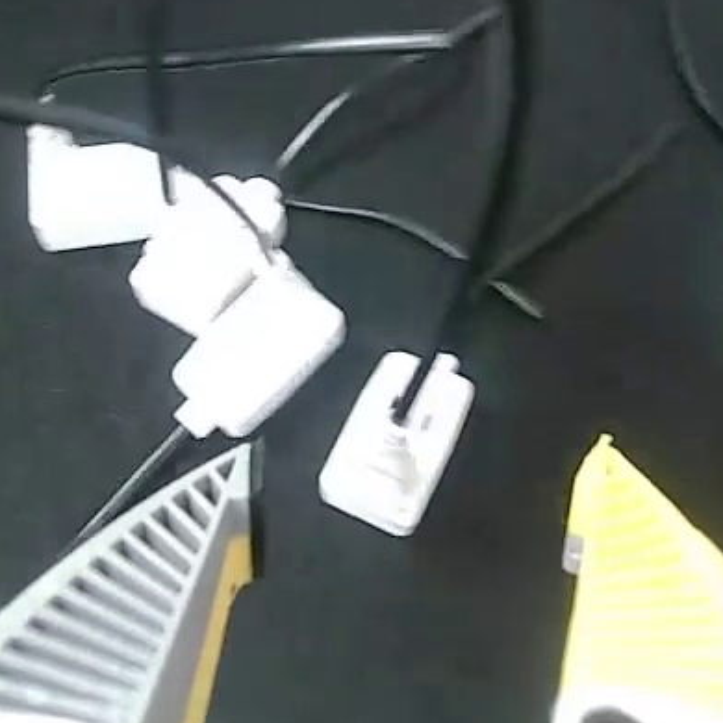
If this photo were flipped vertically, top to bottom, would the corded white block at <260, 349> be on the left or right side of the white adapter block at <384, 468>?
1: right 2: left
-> 2
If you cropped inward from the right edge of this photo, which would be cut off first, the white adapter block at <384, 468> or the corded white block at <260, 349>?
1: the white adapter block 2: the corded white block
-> 1
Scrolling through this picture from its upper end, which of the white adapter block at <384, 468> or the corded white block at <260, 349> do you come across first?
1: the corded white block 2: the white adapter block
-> 1
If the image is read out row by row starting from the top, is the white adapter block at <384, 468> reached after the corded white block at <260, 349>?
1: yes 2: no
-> 1
